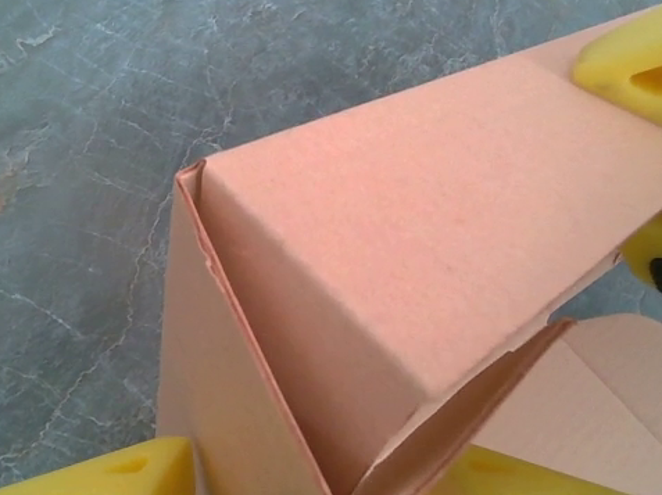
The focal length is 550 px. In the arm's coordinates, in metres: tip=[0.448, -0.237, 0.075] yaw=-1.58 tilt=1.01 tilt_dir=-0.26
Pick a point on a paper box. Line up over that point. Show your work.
Paper box: pixel (374, 259)
Where the gripper would land: (304, 462)
Error right in the image ≈ -0.011 m (as if seen from straight overhead; perspective puts the point's pixel right of the landing spot)
Error up in the image ≈ 0.012 m
Image right, in the arm's axes = (cos(yaw), sin(yaw)) = (cos(-1.58), sin(-1.58)) = (-0.009, -1.000)
Image up, in the arm's axes = (-sin(yaw), cos(yaw)) = (1.000, -0.009)
Move = error right * image right + error up * image up = -0.011 * (-0.009, -1.000) + 0.012 * (1.000, -0.009) = (0.012, 0.011) m
Target = tip + move = (0.448, -0.237) + (0.012, 0.011) = (0.460, -0.226) m
Length of the move = sqrt(0.012^2 + 0.011^2) = 0.016 m
Lined up before moving (within 0.02 m)? 0.016 < 0.02, so yes
